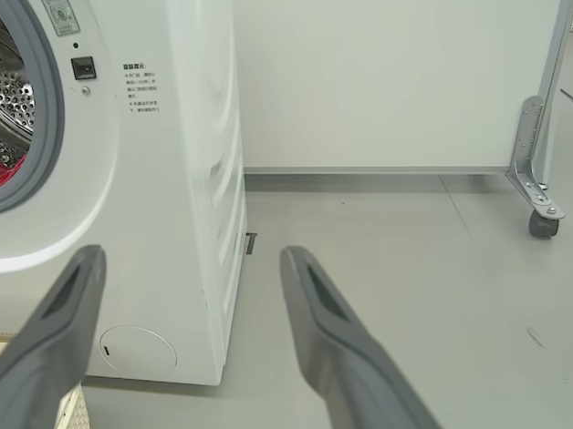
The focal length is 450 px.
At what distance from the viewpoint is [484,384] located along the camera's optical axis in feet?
2.058

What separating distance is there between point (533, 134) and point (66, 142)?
916 mm

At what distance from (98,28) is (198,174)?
166 mm

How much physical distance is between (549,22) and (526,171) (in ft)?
0.915

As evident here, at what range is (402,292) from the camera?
0.797m

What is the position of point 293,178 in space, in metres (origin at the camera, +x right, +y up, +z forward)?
(0.013, 0.093, 1.215)

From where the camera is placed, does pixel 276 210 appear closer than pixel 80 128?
No

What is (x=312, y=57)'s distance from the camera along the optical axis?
95.6cm

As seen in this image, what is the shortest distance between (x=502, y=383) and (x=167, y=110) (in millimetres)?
541

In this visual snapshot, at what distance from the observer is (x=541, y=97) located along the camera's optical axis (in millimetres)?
992

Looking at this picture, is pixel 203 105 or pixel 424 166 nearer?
pixel 203 105

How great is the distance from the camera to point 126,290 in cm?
50.3

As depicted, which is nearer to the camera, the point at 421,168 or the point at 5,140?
the point at 5,140

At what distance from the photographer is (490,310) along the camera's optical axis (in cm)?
75.9

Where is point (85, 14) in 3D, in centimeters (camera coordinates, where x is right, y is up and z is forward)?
(-17.3, 17.6, 37.2)

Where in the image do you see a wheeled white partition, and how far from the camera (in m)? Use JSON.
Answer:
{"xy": [540, 199], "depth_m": 0.956}

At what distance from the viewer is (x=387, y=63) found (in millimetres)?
963

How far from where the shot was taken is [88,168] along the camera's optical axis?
44.0 centimetres
